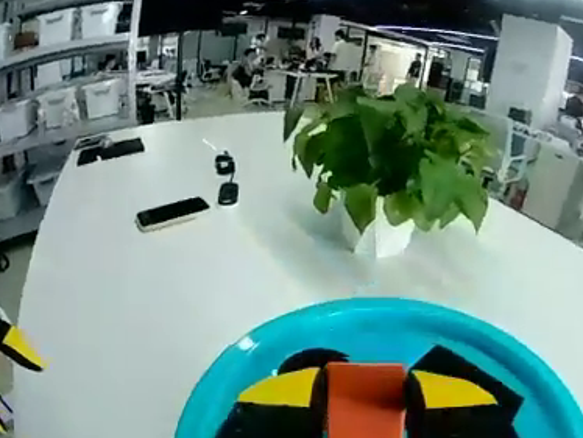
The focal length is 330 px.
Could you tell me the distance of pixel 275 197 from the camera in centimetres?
78.9

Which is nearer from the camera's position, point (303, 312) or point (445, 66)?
point (303, 312)

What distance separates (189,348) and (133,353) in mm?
80

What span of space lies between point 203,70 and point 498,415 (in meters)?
7.119

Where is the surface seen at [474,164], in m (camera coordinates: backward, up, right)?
(-0.430, 0.085, 0.271)

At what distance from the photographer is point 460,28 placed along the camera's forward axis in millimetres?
4464

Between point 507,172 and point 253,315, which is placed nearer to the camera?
point 253,315

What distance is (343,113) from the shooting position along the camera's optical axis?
17.78 inches

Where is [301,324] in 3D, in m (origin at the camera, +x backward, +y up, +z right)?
(-0.171, -0.057, 0.004)

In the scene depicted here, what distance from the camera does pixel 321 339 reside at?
166 millimetres

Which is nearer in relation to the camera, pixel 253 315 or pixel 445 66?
pixel 253 315

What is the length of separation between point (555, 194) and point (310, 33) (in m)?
5.342

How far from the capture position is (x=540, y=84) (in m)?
3.746

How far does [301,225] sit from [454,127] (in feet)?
1.179

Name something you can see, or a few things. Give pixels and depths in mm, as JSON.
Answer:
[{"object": "orange block", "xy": [367, 407], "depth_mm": 100}]

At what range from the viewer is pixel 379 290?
501 millimetres

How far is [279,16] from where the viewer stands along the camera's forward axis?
5.850m

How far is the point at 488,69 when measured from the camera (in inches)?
175.34
